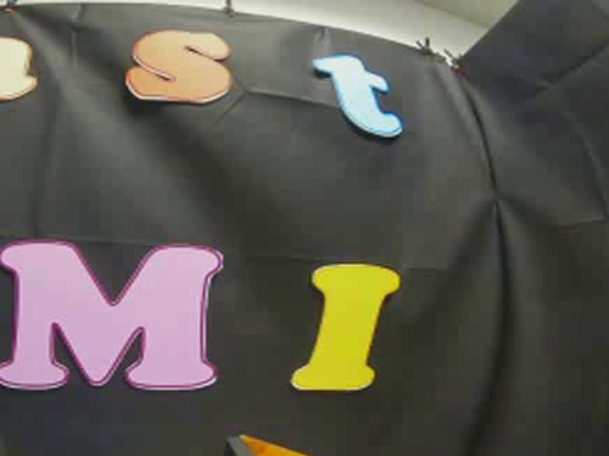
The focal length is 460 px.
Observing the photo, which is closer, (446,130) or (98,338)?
(98,338)

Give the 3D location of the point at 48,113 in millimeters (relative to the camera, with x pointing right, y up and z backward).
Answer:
(-494, 281, -771)

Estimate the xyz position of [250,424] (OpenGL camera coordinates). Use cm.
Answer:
(-7.7, -42.3, -78.3)

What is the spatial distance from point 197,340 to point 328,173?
1.557 feet

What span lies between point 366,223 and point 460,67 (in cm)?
75.5

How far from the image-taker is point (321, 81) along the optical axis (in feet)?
3.350

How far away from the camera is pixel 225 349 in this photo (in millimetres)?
789

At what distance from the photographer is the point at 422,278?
1003mm

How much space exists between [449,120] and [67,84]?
963 millimetres

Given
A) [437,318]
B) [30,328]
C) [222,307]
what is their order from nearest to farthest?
[30,328] → [222,307] → [437,318]

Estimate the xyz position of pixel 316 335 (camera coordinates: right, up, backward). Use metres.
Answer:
(0.032, -0.235, -0.869)

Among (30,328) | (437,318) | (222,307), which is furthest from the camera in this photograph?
(437,318)

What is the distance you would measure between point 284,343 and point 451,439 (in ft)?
1.842

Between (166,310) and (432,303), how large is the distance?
60.1 centimetres

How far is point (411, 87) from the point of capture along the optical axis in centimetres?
115.3

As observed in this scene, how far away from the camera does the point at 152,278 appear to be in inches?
29.94

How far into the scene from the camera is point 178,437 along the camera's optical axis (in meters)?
0.729

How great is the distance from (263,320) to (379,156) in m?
0.500

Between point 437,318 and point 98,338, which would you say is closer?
point 98,338

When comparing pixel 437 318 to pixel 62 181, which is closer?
pixel 62 181

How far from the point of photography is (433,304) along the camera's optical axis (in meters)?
1.002

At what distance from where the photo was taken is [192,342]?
76.6 centimetres

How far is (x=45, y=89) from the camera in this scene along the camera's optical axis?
2.526 feet
